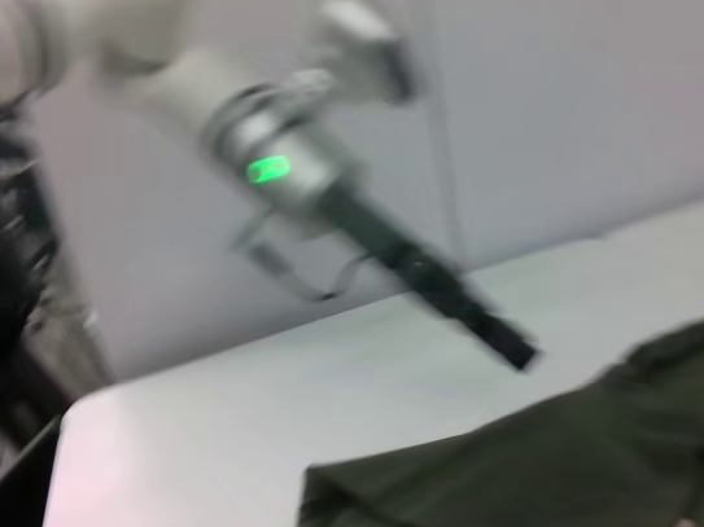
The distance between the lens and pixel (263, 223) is 0.825 m.
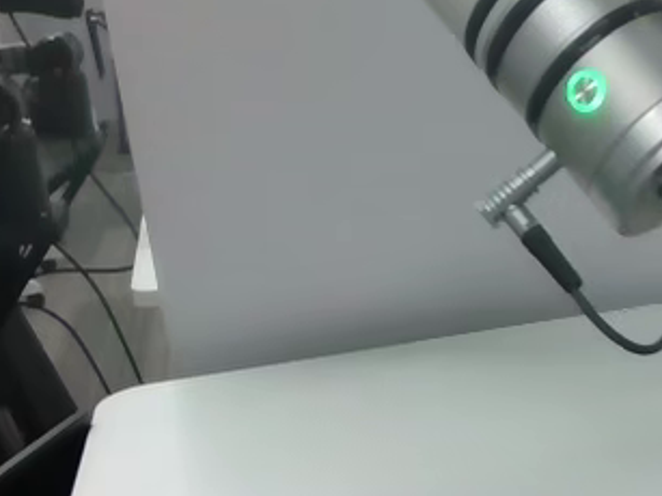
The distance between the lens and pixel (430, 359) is 0.781 m.
